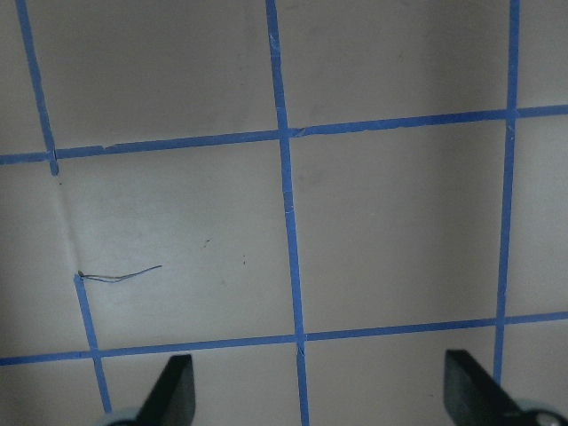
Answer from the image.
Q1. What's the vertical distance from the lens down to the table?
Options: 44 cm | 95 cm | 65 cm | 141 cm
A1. 44 cm

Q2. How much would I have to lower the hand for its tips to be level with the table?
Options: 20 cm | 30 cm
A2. 30 cm

